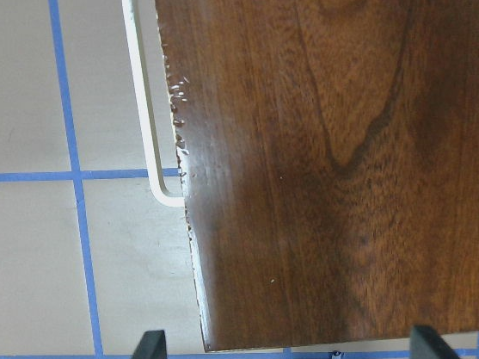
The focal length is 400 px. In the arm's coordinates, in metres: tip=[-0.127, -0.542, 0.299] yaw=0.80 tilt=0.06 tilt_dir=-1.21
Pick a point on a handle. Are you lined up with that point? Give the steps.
Handle: pixel (170, 200)
Going straight down, the gripper lands at: (278, 261)
Gap right in the image ≈ -0.080 m
Gap up in the image ≈ 0.029 m
Image right, in the arm's axes = (cos(yaw), sin(yaw)) = (cos(0.80), sin(0.80)) = (0.697, 0.717)
Image up, in the arm's axes = (-sin(yaw), cos(yaw)) = (-0.717, 0.697)
Move = gap right × image right + gap up × image up = -0.080 × (0.697, 0.717) + 0.029 × (-0.717, 0.697) = (-0.077, -0.037) m
Target = tip + move = (-0.127, -0.542) + (-0.077, -0.037) = (-0.204, -0.579) m
Distance to move = √((-0.077)² + (-0.037)²) = 0.085 m
Lined up (within 0.02 m)? 0.085 ≥ 0.02, so no
